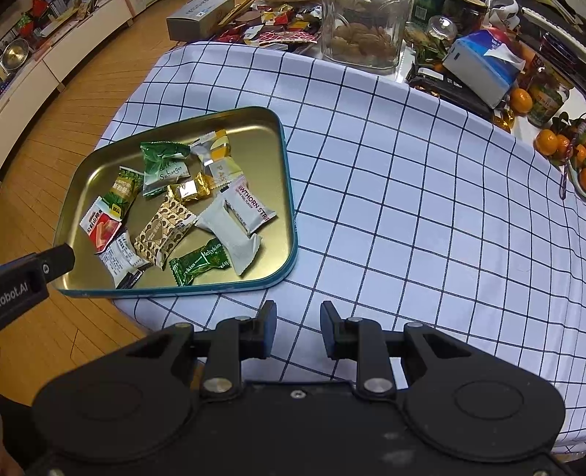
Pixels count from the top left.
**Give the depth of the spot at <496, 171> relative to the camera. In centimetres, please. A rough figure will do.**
About 28 cm.

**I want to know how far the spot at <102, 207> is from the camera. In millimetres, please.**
275 mm, roughly.

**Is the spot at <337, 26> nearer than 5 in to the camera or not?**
No.

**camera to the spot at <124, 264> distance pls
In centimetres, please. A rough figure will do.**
I'd estimate 24 cm.

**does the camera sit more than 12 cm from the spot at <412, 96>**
Yes.

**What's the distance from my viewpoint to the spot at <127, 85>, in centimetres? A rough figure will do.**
87 cm.

